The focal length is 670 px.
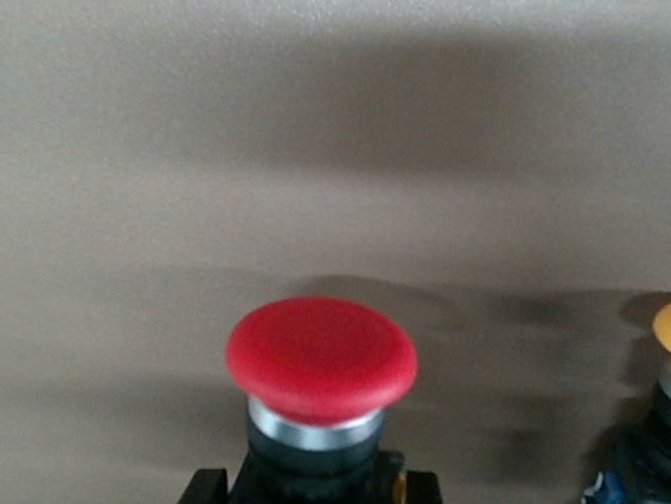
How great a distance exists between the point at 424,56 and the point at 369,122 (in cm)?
1.9

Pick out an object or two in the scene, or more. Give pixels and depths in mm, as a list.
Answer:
- button [320,352]: 134 mm

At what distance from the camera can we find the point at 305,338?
5.42 inches

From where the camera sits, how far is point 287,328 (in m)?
0.14

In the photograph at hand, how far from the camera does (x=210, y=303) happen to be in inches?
7.08

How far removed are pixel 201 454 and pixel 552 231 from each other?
0.386 feet

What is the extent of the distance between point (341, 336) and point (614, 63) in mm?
85

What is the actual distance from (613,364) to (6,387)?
0.17 m

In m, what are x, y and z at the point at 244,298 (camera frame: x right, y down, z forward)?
(-0.024, 0.012, 0.178)

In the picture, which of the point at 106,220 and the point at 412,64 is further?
the point at 106,220

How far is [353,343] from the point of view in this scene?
0.14 metres

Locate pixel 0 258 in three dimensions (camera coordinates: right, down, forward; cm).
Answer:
(-9.1, 0.2, 18.6)

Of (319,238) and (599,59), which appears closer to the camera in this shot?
(599,59)

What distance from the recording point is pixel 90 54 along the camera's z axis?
0.16 m

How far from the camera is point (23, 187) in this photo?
0.584 ft

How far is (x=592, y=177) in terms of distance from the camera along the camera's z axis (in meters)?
0.15

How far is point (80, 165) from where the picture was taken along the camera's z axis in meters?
0.17

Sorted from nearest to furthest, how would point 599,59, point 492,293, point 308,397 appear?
point 308,397 < point 599,59 < point 492,293
